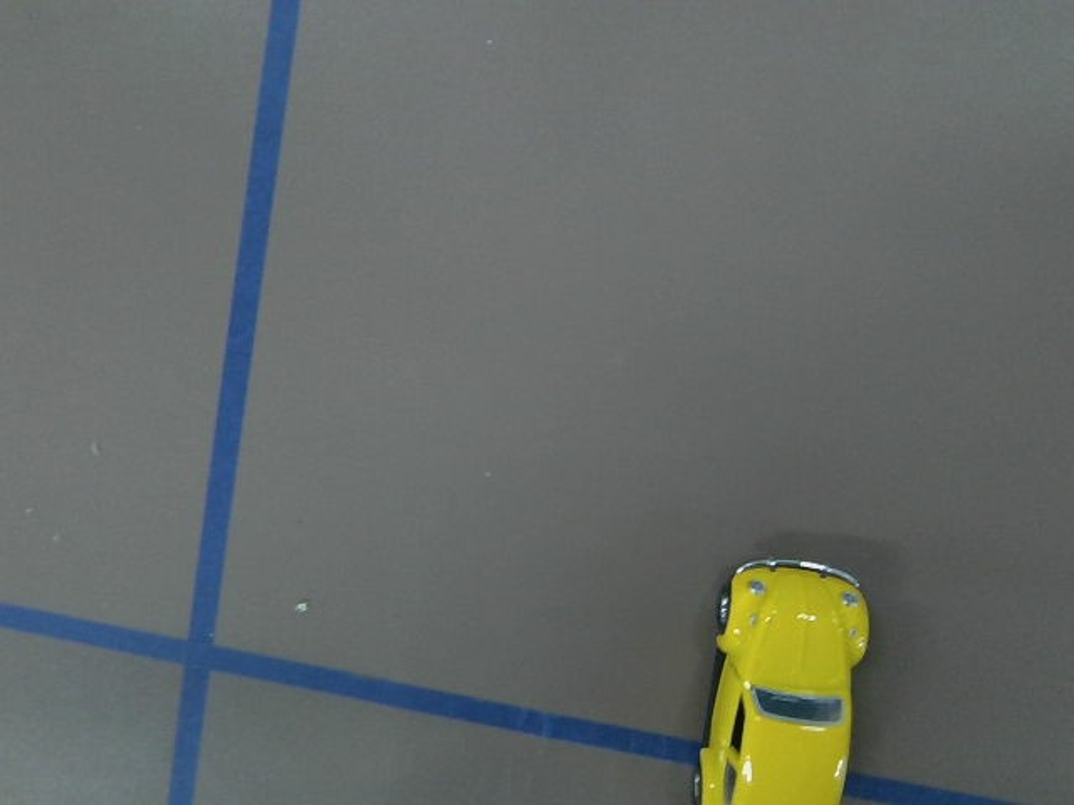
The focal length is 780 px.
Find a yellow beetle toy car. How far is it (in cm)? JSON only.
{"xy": [792, 619], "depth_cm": 26.2}
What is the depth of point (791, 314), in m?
0.276
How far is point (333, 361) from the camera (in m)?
0.285
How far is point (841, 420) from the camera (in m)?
0.280
